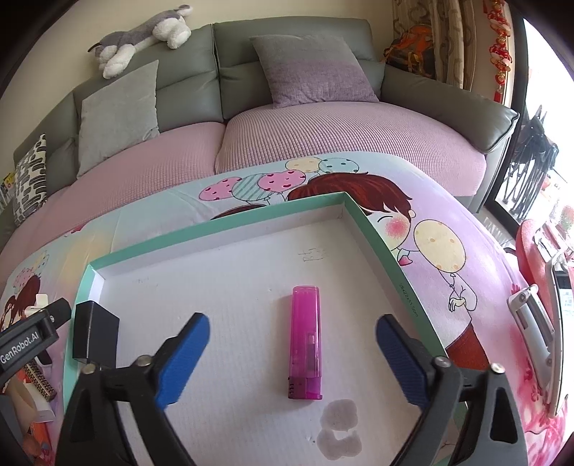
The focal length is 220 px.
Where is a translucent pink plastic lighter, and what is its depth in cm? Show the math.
Location: (305, 316)
Opposite edges: (290, 342), (320, 342)
Span in pixels = 320 - 290 = 30 px
True span ≈ 1.9 cm
Distance = focal length * true span / span in pixels = 220 * 1.9 / 30 = 13.9 cm
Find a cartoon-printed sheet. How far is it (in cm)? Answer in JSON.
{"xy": [463, 277], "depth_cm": 15.1}
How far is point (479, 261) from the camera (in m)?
0.161
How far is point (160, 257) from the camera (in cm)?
19.3
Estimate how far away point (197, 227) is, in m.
0.186
